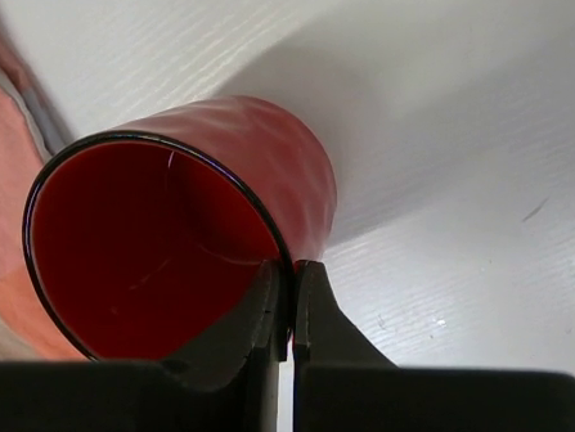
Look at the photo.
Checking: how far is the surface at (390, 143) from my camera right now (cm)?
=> 21.1 cm
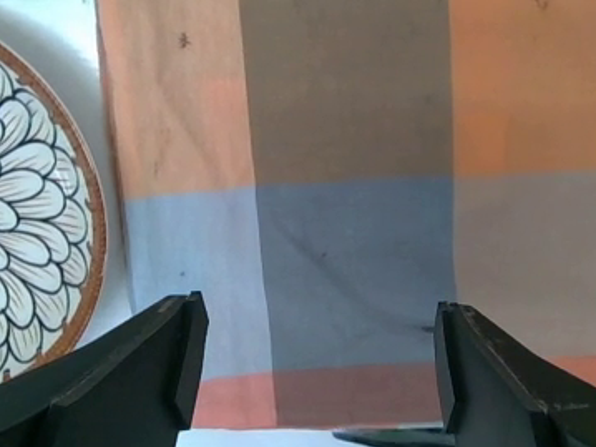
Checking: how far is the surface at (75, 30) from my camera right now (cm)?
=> 32.9 cm
